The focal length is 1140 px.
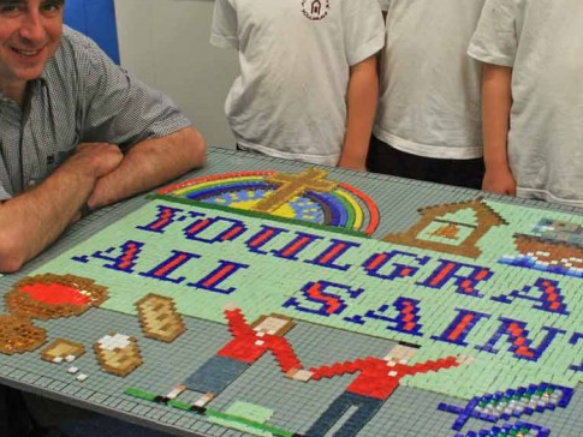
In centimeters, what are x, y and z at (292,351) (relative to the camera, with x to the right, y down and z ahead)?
(0, 17, 150)

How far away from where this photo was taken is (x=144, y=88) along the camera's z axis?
7.20 feet

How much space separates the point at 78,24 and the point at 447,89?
159cm

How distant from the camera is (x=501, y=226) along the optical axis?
182 centimetres

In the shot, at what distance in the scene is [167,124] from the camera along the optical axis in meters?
2.14

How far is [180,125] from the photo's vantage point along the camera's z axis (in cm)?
214

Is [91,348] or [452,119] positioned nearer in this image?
[91,348]

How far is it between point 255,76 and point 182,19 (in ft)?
2.91

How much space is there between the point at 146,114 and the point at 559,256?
844mm

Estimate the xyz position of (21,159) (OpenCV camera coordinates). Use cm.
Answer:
(-46, -10, 200)

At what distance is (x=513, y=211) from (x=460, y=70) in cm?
51

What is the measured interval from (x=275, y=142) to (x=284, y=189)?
1.16 ft

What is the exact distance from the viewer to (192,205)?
6.45ft

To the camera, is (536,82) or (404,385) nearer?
(404,385)

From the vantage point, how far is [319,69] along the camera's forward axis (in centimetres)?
228

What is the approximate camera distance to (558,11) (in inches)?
81.0

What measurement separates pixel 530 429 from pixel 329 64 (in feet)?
3.77

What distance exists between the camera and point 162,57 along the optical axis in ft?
10.5

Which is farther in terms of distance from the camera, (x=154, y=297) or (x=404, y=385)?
(x=154, y=297)

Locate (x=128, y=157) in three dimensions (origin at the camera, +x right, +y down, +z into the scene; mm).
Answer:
(-287, -108, 2057)

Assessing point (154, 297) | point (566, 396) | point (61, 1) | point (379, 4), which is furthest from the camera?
point (379, 4)

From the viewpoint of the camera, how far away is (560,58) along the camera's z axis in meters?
2.07

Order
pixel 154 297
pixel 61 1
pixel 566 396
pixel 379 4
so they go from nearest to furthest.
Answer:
pixel 566 396
pixel 154 297
pixel 61 1
pixel 379 4
